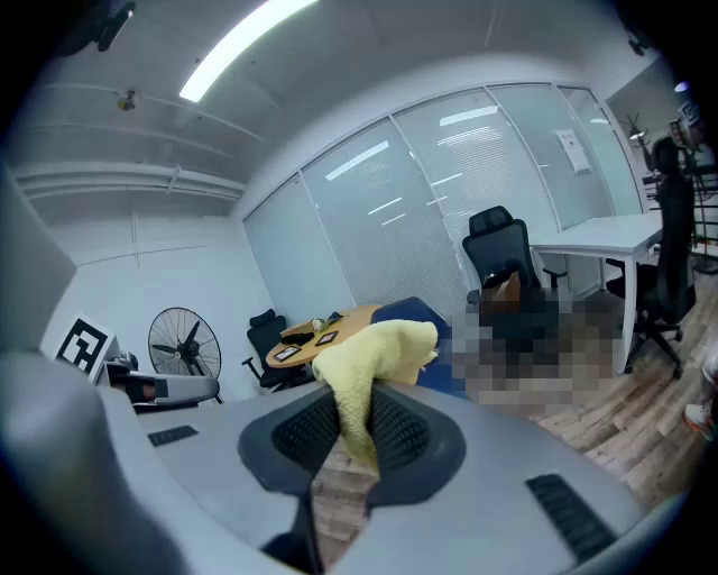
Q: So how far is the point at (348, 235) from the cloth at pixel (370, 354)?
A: Looks like 155.8 cm.
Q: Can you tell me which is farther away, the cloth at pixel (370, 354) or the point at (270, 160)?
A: The point at (270, 160), it's more distant.
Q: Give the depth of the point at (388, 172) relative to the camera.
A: Depth: 128.9 cm.
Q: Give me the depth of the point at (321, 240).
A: Around 163.7 cm.
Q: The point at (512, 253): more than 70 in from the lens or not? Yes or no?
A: no
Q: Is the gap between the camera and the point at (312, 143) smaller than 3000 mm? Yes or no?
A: yes
